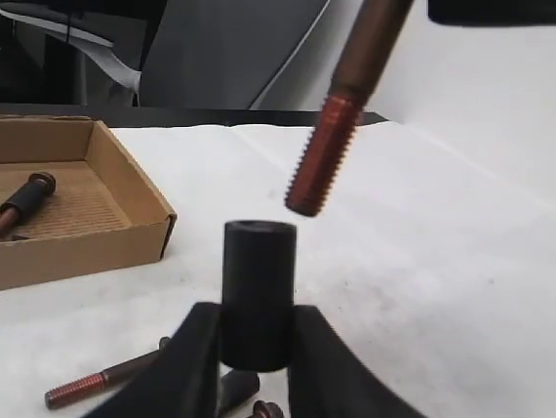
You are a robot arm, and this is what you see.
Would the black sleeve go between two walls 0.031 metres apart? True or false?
true
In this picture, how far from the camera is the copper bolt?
0.099 metres
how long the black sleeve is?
0.035 metres
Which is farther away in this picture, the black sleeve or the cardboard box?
the cardboard box
